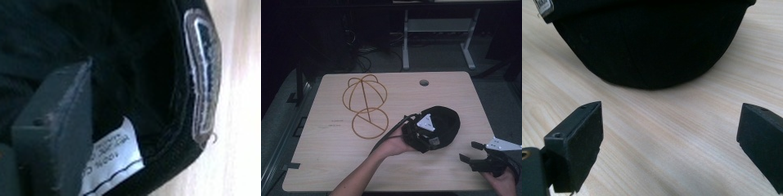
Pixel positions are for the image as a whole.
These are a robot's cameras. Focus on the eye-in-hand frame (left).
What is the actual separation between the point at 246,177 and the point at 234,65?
64mm

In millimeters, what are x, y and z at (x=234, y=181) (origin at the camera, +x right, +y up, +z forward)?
(53, -42, 188)

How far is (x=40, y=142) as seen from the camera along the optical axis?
0.238 ft

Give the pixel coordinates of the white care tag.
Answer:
(115, 161)

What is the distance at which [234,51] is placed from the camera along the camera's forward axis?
0.216 metres

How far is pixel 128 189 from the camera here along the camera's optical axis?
0.128m

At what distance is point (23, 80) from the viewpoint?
0.642ft

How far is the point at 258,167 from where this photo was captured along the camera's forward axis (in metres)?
0.190

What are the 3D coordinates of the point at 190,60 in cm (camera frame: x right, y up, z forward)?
(1.8, 1.1, 11.0)

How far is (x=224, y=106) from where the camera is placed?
20.3 cm

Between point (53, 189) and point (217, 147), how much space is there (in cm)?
13.4

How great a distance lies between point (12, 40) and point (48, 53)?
0.068ft

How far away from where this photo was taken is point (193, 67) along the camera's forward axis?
0.359ft

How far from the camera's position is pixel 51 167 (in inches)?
2.91
